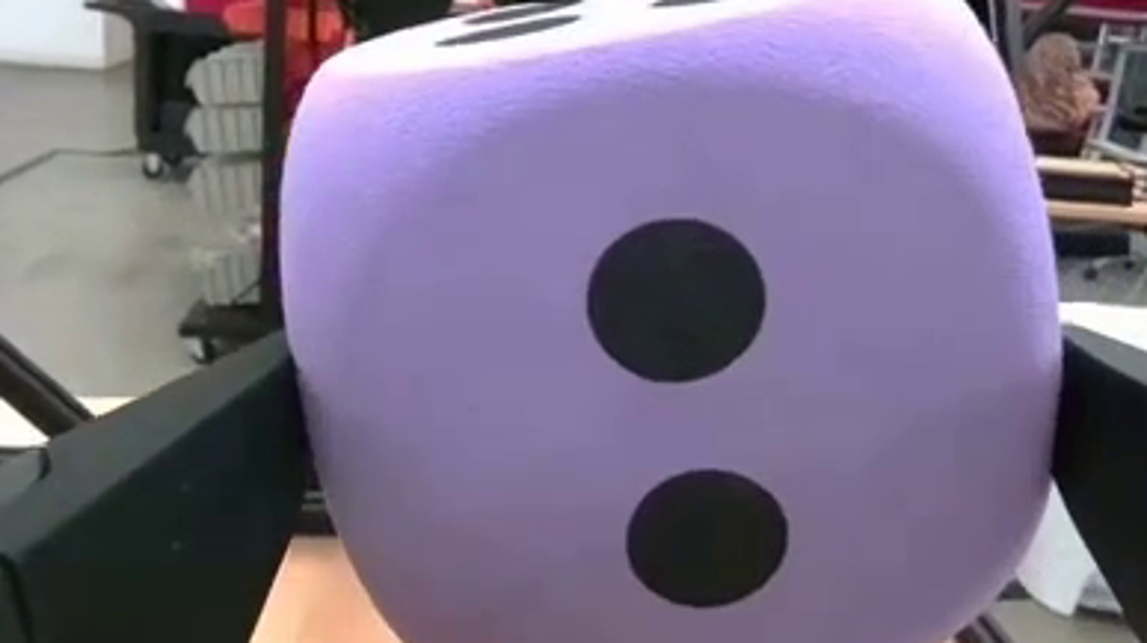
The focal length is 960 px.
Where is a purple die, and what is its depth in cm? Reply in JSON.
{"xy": [677, 342], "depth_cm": 8.9}
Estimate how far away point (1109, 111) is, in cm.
339.5
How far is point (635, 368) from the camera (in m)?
0.09
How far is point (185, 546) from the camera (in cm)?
7.7
